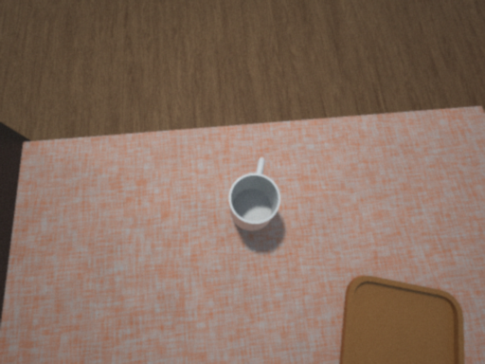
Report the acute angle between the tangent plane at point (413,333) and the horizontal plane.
0°.
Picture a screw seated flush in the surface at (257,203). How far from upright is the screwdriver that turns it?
0°.
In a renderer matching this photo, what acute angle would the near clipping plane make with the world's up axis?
74°.
